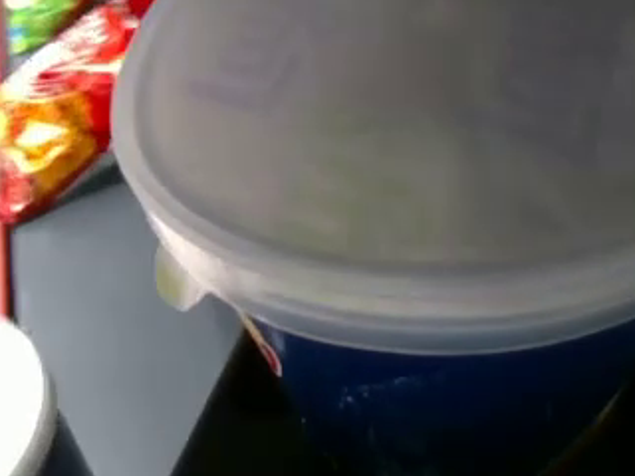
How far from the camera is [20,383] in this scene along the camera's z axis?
0.144 meters

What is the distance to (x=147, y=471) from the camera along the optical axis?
0.343 m

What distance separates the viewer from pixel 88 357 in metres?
0.402

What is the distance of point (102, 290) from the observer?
1.450 ft

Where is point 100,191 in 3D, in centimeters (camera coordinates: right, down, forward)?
(-16.7, -3.6, 52.3)

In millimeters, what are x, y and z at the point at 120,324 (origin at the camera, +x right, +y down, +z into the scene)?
(-122, 55, 420)

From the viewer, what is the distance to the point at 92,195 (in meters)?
0.519

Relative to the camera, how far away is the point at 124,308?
1.410 feet

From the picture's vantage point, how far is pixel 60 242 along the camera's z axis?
1.576 feet

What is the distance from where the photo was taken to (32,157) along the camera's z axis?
492 mm

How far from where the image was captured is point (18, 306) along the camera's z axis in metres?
0.439

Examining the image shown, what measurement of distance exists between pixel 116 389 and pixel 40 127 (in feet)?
0.698

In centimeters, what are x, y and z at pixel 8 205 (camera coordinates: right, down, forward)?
(-22.5, -2.4, 49.9)
